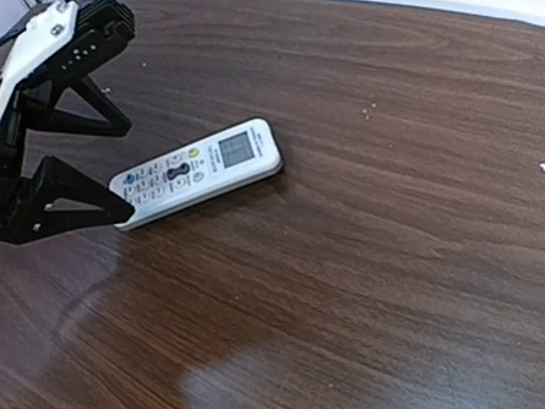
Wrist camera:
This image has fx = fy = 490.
**Question:** Guess how far the spot at (240, 314) is from the lens. [inches]
**Answer:** 11.8 inches

**Question:** How far back from the lens is the spot at (9, 178) (inches)?
**Answer:** 9.8 inches

**Question:** Depth to the spot at (91, 372), please. [inches]
**Answer:** 11.8 inches

**Question:** Quick one: depth of the spot at (113, 285) (inches)?
**Answer:** 13.2 inches

**Question:** please estimate depth for the spot at (506, 389)
[inches]
**Answer:** 9.0 inches

**Question:** How far away from the viewer does the spot at (328, 220) sit (inches)?
**Answer:** 12.6 inches

**Question:** What distance separates the spot at (354, 308) from the camera (inches)?
**Answer:** 11.1 inches

